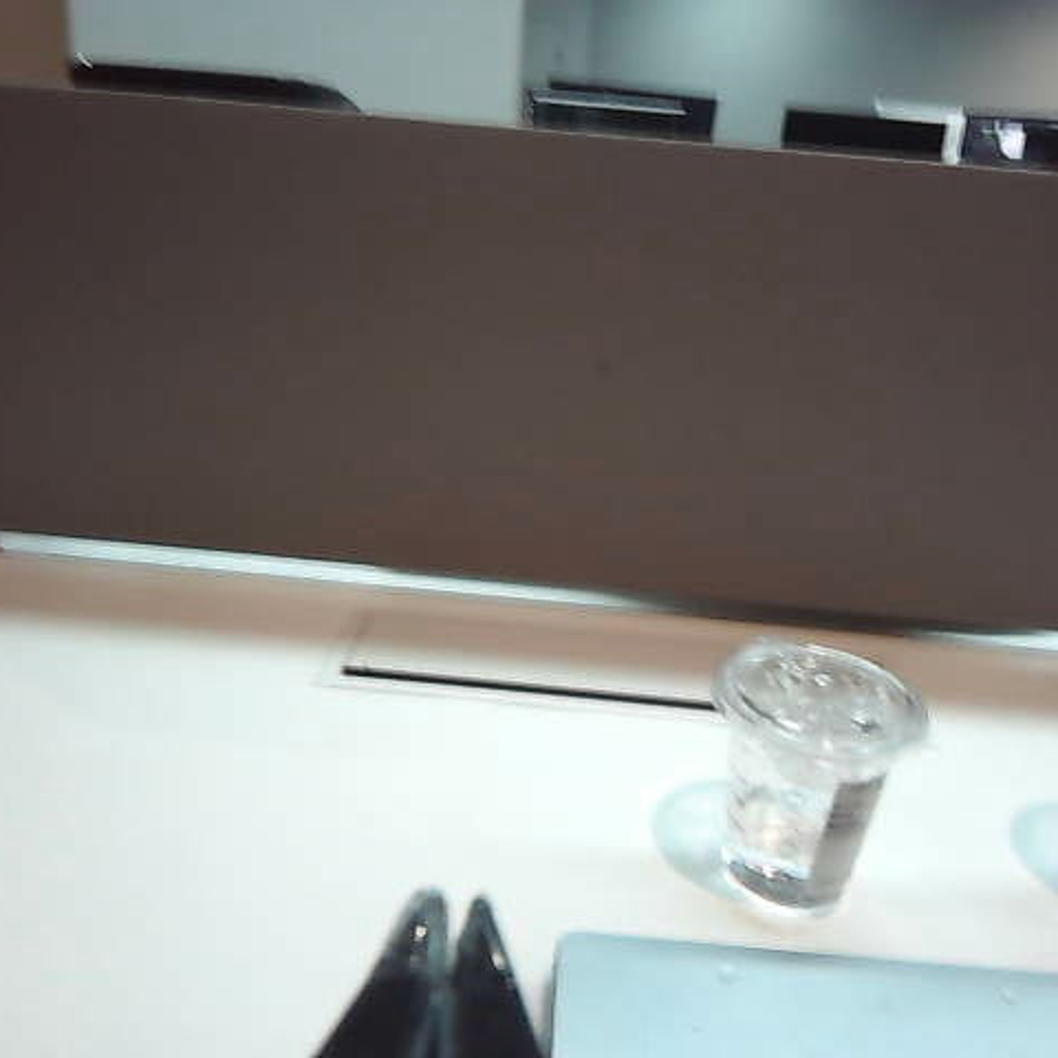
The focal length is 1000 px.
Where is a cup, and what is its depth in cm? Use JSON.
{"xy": [821, 717], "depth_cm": 44.5}
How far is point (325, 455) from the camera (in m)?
0.73
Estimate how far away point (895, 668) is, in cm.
72.3
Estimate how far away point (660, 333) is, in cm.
67.9
